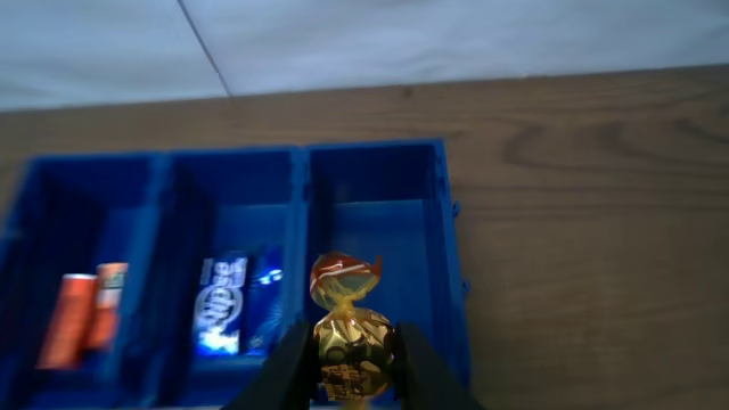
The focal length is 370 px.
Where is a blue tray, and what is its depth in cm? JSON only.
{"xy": [153, 210], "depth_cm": 24.4}
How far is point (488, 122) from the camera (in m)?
0.36
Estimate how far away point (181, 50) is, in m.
0.33
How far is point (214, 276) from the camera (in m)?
0.28
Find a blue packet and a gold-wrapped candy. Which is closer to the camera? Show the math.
Blue packet: pixel (219, 301), depth ≈ 27.0 cm
Gold-wrapped candy: pixel (353, 331), depth ≈ 8.3 cm
Depths: 8.3 < 27.0
Closer: gold-wrapped candy
